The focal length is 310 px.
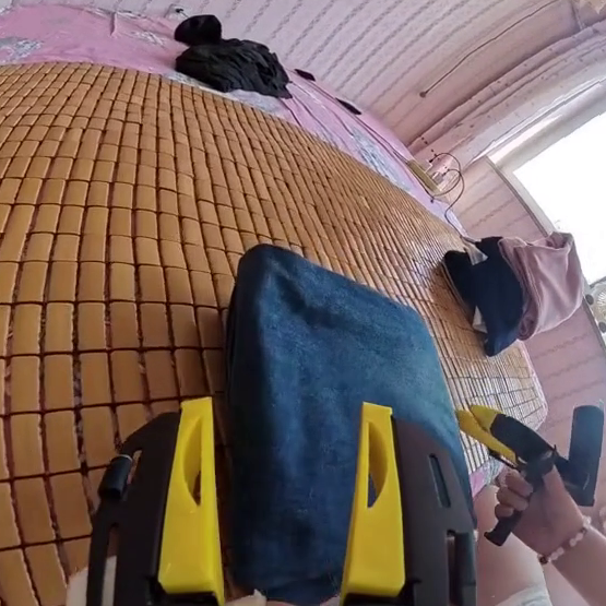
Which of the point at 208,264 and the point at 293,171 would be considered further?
the point at 293,171

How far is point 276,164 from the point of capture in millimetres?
625

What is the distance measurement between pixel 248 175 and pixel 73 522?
54.1 centimetres

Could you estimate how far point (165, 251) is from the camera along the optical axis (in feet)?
1.06

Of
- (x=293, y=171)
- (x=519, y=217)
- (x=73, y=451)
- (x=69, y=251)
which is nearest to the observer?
(x=73, y=451)

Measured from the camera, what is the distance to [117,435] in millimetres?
191

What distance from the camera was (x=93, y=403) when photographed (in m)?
0.19

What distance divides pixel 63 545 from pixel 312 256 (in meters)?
0.47

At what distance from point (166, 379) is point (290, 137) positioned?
0.75m

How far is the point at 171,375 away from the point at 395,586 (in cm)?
24.4

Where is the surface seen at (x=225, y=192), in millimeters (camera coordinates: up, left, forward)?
(171, 113, 456)

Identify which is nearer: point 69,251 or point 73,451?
point 73,451

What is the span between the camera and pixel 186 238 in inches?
13.90

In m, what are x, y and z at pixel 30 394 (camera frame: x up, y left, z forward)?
(-0.052, 0.204, 0.166)

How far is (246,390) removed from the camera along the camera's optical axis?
198mm

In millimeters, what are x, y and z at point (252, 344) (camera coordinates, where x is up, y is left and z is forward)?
(-28, 35, 214)

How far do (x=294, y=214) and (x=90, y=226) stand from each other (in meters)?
0.33

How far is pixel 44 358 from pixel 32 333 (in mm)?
26

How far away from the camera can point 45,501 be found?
131 mm

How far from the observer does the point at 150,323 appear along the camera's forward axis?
10.34 inches

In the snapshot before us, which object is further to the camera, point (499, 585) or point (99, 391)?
point (499, 585)

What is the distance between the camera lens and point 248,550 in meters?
0.14

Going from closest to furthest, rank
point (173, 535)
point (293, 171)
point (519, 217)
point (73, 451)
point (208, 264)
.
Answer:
point (173, 535)
point (73, 451)
point (208, 264)
point (293, 171)
point (519, 217)
